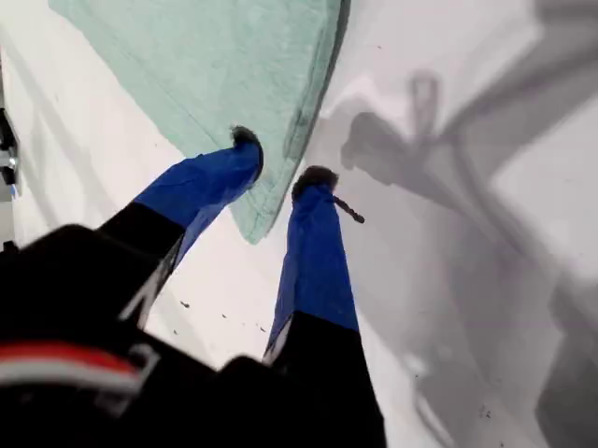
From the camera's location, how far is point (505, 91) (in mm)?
137

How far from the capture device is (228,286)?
0.869ft

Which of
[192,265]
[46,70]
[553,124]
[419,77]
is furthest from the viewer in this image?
[46,70]

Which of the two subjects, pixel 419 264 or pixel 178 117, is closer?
pixel 419 264

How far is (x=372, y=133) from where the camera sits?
0.17m

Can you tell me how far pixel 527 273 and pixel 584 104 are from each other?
0.05 meters

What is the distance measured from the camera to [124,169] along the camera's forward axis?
32.0 cm

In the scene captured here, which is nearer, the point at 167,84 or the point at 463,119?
the point at 463,119

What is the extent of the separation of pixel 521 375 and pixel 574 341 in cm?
2.3

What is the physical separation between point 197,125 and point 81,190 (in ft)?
0.64

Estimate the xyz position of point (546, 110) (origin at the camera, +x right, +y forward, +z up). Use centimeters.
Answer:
(7.1, 13.1, 3.2)

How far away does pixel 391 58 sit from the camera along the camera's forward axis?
160 millimetres

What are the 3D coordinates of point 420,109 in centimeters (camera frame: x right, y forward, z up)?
(4.3, 15.7, 3.9)

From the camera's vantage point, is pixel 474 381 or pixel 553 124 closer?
pixel 553 124

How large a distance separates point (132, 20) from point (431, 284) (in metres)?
0.21

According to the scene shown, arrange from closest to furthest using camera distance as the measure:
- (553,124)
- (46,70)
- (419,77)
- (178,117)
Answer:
(553,124) < (419,77) < (178,117) < (46,70)

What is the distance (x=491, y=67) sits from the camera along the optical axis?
139 millimetres

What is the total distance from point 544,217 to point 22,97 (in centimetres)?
45.1

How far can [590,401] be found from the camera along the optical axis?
14.2cm

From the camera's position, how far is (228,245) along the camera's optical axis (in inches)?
10.03

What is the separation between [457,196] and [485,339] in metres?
0.05

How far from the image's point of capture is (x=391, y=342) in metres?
0.19

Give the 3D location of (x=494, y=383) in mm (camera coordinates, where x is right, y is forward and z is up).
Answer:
(70, 163, -56)
